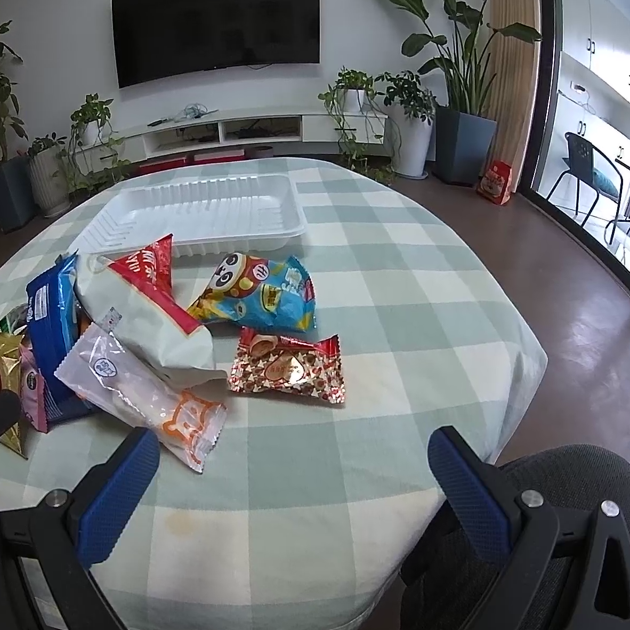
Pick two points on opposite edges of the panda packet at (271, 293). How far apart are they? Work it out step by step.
Physical size ≈ 8.2 cm
Edges: (205, 289), (315, 297)
Size in the image = √((315 - 205)² + (297 - 289)²) = 110 px
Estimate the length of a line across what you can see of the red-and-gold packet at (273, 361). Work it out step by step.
Physical size ≈ 7.1 cm
Edges: (234, 357), (342, 370)
Size in the image = √((342 - 234)² + (370 - 357)²) = 109 px
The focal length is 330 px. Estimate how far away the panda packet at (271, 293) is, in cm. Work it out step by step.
Distance = focal length · physical size / size in the image = 330 · 8.2 / 110 = 24.6 cm
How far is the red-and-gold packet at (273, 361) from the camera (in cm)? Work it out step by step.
Distance = focal length · physical size / size in the image = 330 · 7.1 / 109 = 21.5 cm
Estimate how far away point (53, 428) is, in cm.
18.2
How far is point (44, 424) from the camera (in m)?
0.177
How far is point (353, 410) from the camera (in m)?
0.199
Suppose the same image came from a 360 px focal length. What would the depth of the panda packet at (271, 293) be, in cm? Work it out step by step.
Distance = focal length · physical size / size in the image = 360 · 8.2 / 110 = 26.8 cm
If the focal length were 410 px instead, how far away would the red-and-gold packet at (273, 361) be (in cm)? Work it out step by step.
Distance = focal length · physical size / size in the image = 410 · 7.1 / 109 = 26.7 cm
